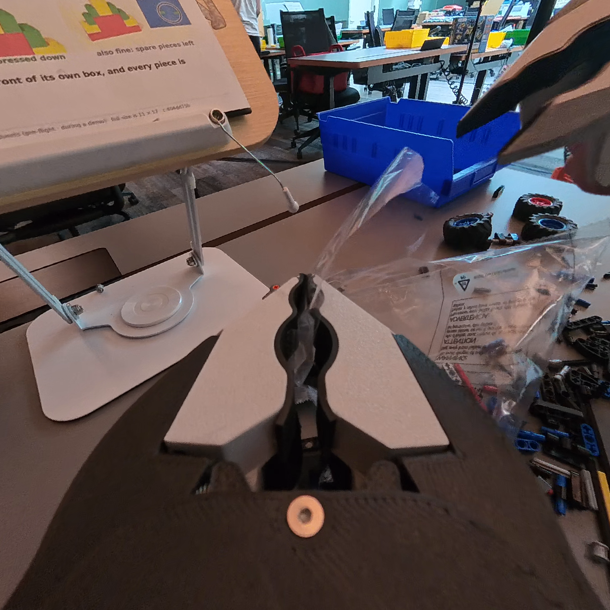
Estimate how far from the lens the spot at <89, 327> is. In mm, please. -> About 309 mm.
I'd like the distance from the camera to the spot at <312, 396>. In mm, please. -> Roughly 243 mm from the viewpoint.
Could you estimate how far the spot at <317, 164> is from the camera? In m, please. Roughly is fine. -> The depth is 0.67 m.
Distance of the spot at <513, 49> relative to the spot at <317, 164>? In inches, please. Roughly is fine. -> I'd say 141 in.
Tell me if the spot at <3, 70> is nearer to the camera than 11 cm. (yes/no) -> No
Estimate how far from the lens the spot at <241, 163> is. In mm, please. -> 2944 mm, roughly.
